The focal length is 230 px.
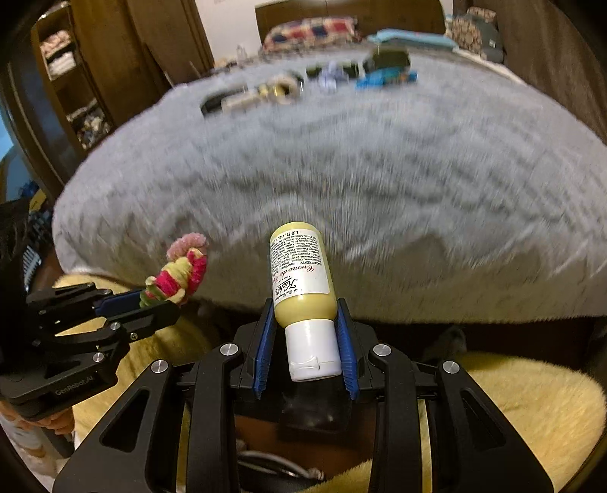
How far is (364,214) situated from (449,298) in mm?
102

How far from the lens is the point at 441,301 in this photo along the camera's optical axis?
0.166m

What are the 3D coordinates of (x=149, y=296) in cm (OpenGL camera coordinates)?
(-10.2, -3.1, -12.9)

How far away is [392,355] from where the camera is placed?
7.4 centimetres

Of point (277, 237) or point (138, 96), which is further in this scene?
point (138, 96)

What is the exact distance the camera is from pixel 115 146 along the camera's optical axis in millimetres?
371

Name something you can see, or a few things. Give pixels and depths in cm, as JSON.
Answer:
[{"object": "yellow bottle", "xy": [299, 273], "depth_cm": 10.2}]

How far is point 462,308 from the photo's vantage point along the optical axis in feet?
0.544

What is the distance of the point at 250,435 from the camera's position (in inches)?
16.03

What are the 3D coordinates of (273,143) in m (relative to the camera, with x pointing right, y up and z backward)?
(-0.022, 0.081, -0.164)

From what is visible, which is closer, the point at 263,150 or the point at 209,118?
the point at 263,150

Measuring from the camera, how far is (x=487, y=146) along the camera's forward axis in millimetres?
120

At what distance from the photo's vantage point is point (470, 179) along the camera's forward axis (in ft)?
0.396

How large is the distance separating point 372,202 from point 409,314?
0.120m

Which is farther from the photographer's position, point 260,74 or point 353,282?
point 260,74

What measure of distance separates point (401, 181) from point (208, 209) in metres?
0.146

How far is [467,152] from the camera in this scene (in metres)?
0.123

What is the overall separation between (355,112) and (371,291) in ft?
0.479
